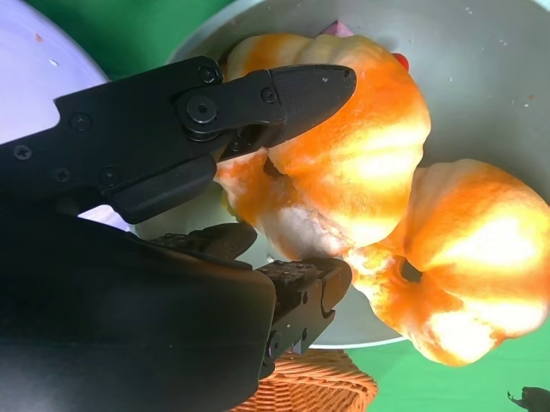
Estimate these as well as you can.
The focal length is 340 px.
Estimate the distance from the camera to the spot at (511, 316). Report lengths in inches.
5.8
How far are the spot at (98, 79) and the spot at (315, 58) from each other in inches?
5.5
Give me the depth of the spot at (85, 49). Report lengths in inches.
7.6
From where the camera sits, does the spot at (315, 58) lie nearer than the spot at (71, 118)?
No
What is the depth value of the spot at (98, 79) in inches?
7.5
Tell me the distance from the viewpoint to the spot at (379, 194). Report lengths in inches.
4.9
Tell me the distance between the camera and the spot at (331, 377). Report lengths in inches.
9.9
